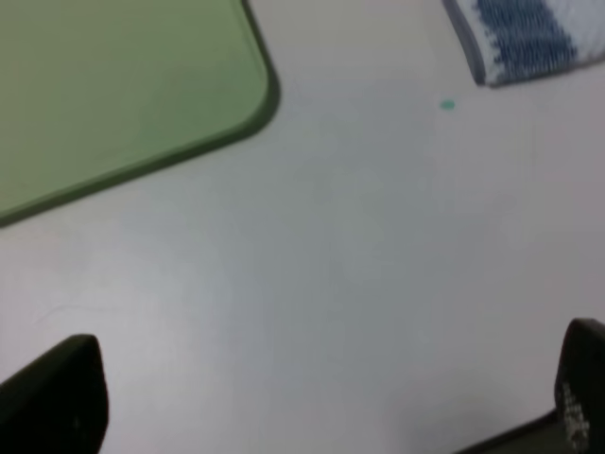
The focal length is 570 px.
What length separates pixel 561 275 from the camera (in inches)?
13.18

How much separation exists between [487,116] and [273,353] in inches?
7.89

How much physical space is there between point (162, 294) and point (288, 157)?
0.119 meters

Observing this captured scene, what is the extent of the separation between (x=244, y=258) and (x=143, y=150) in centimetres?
10.4

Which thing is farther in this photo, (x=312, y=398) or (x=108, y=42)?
(x=108, y=42)

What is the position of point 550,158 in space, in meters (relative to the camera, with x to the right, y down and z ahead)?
(0.153, -0.041, 0.356)

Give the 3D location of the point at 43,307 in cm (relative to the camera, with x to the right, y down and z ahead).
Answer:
(-16.4, 5.2, 36.7)

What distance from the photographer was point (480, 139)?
14.39 inches

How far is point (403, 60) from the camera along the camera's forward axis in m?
0.390

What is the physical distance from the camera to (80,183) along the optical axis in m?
0.387

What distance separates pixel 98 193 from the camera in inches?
15.34

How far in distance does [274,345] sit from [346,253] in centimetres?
7.0

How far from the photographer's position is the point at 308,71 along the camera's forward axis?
0.396m

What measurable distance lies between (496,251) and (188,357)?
194mm

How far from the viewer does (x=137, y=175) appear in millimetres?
389

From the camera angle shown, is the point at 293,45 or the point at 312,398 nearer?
the point at 312,398

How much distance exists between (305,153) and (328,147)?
15 mm

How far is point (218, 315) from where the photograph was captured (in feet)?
1.152

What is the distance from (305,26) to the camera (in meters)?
0.408

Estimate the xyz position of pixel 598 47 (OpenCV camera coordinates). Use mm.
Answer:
(192, -115, 375)

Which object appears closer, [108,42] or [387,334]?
[387,334]
